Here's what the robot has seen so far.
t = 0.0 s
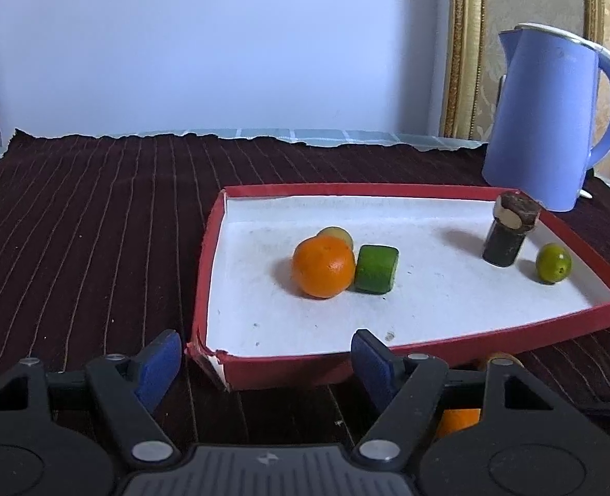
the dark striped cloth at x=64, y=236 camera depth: 30.2 centimetres
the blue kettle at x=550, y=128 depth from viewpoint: 39.4 centimetres
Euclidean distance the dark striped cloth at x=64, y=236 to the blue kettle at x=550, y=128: 55.0 centimetres
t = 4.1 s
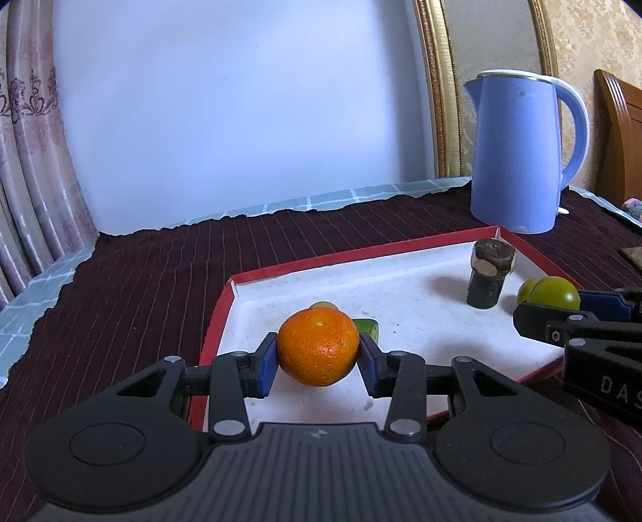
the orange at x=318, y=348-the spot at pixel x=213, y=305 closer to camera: The orange at x=318, y=348
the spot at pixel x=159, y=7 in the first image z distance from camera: 72.2 centimetres
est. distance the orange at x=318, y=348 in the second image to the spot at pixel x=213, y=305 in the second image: 22.5 centimetres
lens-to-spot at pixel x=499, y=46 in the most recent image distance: 50.1 centimetres
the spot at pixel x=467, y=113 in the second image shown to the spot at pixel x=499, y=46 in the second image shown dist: 22.6 centimetres
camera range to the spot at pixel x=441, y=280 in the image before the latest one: 28.4 centimetres
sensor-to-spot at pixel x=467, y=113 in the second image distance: 60.8 centimetres
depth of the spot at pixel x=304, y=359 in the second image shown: 12.7 centimetres
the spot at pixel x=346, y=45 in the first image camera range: 77.7 centimetres
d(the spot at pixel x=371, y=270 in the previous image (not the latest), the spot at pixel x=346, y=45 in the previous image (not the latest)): 70.1 centimetres
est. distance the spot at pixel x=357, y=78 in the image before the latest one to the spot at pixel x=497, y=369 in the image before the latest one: 84.0 centimetres
